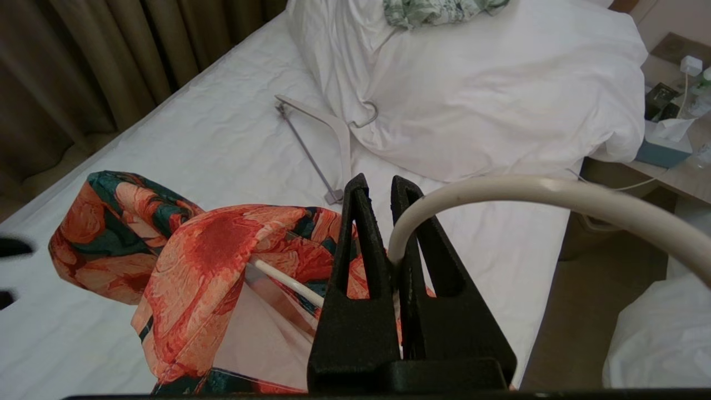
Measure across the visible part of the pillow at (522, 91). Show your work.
Physical size: about 93.4 cm
Endpoints: (321, 91), (644, 91)
Size in the image = 644 - 321 = 323 px
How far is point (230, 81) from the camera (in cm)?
112.4
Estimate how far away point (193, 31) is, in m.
1.66
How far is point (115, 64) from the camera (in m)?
1.40
